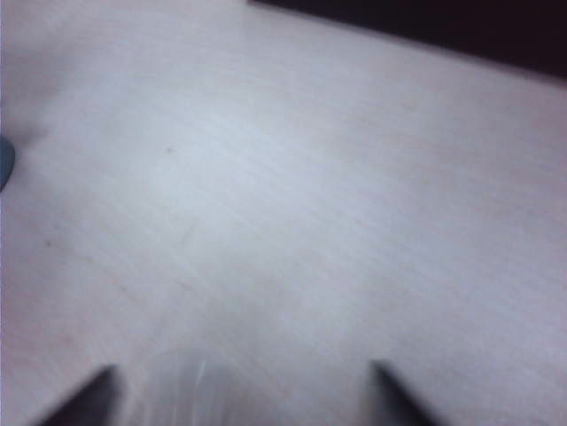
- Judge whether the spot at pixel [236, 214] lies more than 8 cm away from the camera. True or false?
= true
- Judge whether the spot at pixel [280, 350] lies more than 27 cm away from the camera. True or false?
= false
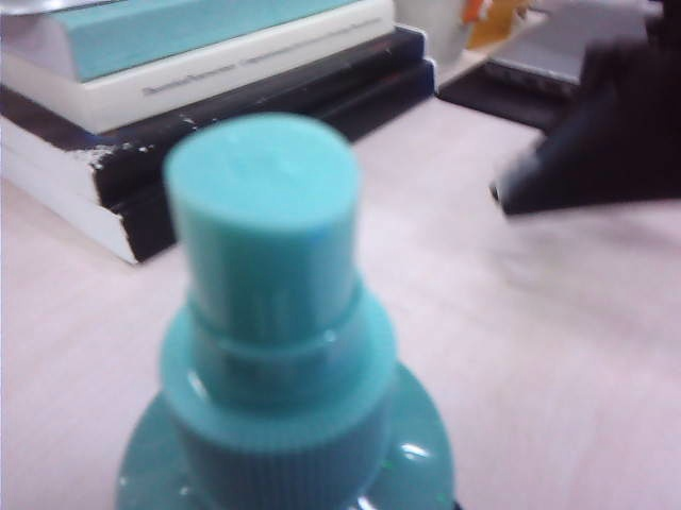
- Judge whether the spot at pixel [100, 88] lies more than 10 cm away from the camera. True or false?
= true
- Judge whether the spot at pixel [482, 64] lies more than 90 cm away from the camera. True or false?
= false
